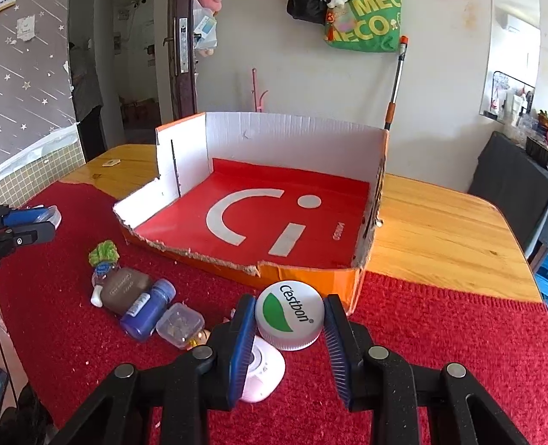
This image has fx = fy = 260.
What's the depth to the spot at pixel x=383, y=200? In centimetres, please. 38.0 centimetres
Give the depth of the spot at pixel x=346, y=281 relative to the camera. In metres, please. 0.184 metres
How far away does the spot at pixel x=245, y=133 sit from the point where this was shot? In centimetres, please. 38.8 centimetres
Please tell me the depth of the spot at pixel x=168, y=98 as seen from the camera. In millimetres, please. 1630 millimetres
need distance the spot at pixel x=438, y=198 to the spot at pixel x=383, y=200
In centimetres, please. 11.4 centimetres
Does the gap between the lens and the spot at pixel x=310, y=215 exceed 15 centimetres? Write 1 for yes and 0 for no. 1
